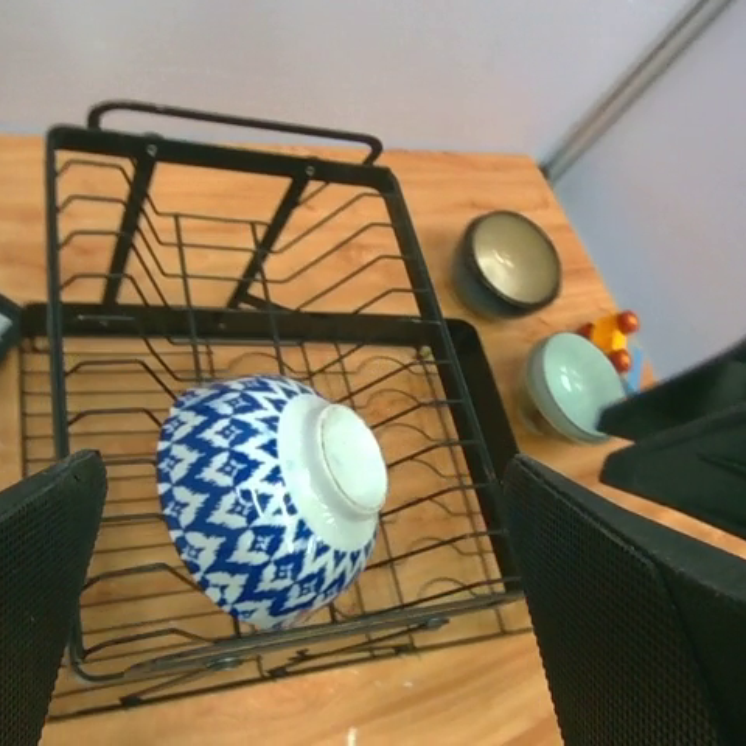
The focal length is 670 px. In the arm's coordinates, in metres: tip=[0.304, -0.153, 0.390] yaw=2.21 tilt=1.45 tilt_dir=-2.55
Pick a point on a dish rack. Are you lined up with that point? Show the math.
Dish rack: pixel (238, 320)
Going straight down, the gripper lands at: (100, 683)
Error right in the picture ~ 0.061 m
Error up in the picture ~ 0.283 m
Picture right, in the arm's axes = (cos(yaw), sin(yaw)) = (cos(2.21), sin(2.21)) = (-0.597, 0.803)
Picture up, in the arm's axes = (-sin(yaw), cos(yaw)) = (-0.803, -0.597)
Move = error right * picture right + error up * picture up = 0.061 * (-0.597, 0.803) + 0.283 * (-0.803, -0.597) = (-0.264, -0.120) m
New position = tip + move = (0.304, -0.153) + (-0.264, -0.120) = (0.040, -0.273) m
Distance to move = sqrt((-0.264)**2 + (-0.120)**2) = 0.290 m
Lined up (within 0.02 m)? 0.290 >= 0.02, so no
